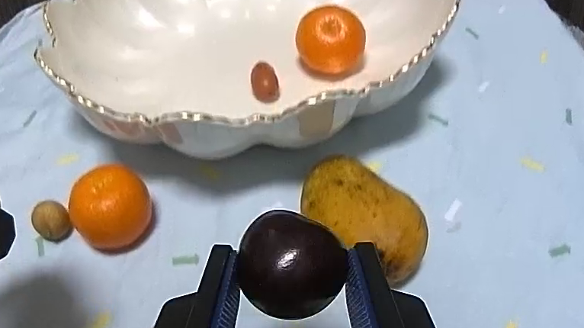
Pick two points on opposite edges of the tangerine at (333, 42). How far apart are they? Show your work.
Physical span: about 4.6 cm
Endpoints: (295, 42), (365, 42)
Apparent span = 365 - 295 = 70 px
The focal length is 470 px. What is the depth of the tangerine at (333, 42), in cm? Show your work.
Depth = focal length * physical span / apparent span = 470 * 4.6 / 70 = 30.9 cm
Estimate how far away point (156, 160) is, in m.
0.278
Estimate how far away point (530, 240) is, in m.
0.215
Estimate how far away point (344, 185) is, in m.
0.216
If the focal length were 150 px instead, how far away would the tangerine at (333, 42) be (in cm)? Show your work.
Depth = focal length * physical span / apparent span = 150 * 4.6 / 70 = 9.9 cm
